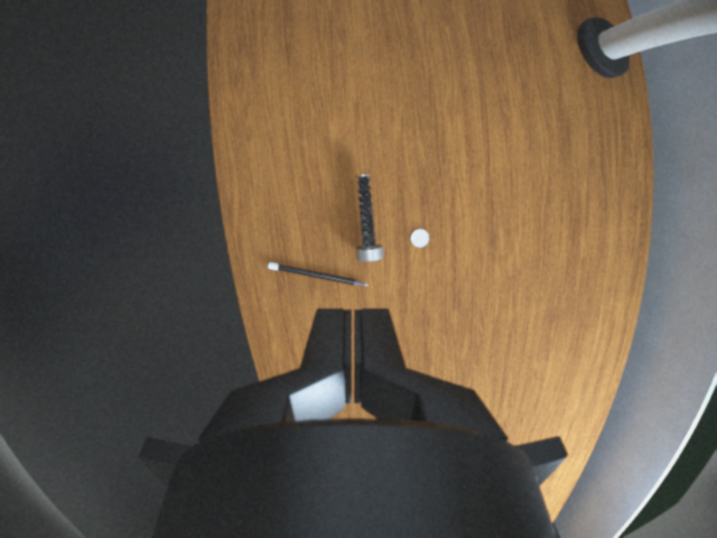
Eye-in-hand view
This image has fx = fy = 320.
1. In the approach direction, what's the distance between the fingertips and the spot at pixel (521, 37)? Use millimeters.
About 315mm.
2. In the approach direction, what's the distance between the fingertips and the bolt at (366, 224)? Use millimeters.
About 245mm.
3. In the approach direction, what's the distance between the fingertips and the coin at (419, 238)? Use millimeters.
About 259mm.
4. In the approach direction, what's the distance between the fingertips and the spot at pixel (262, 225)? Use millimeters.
About 267mm.
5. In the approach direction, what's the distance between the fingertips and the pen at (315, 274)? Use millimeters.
About 247mm.
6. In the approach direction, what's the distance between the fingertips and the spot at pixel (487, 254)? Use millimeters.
About 256mm.
